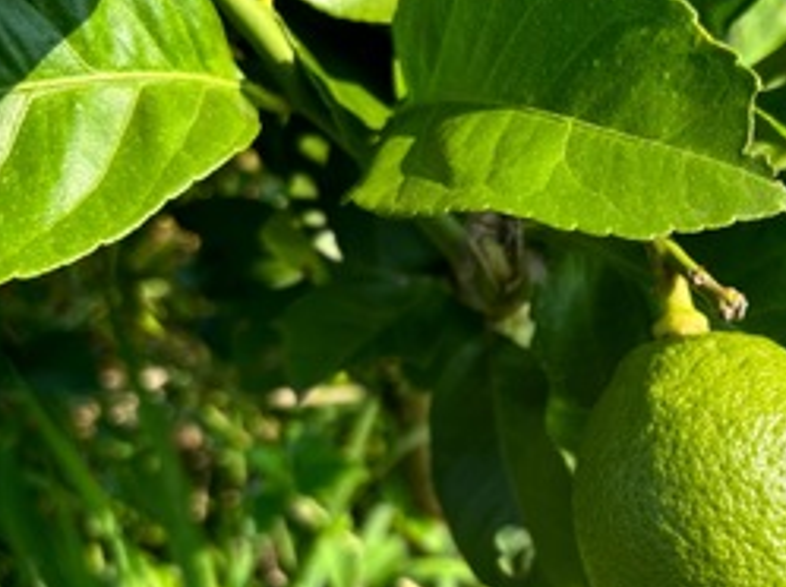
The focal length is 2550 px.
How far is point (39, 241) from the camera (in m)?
0.43
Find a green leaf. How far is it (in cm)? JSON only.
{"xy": [563, 93], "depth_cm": 43.2}
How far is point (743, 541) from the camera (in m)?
0.47
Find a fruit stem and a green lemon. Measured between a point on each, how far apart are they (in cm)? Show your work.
Fruit stem: pixel (699, 279), depth ≈ 47.6 cm
Green lemon: pixel (727, 512), depth ≈ 46.5 cm
Difference across the image ≈ 4.3 cm
Depth difference = 47.6 − 46.5 = 1.1 cm
Straight-line distance = √(difference across the image² + depth difference²) = √(4.3² + 1.1²) = 4.4 cm
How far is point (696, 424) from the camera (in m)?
0.47
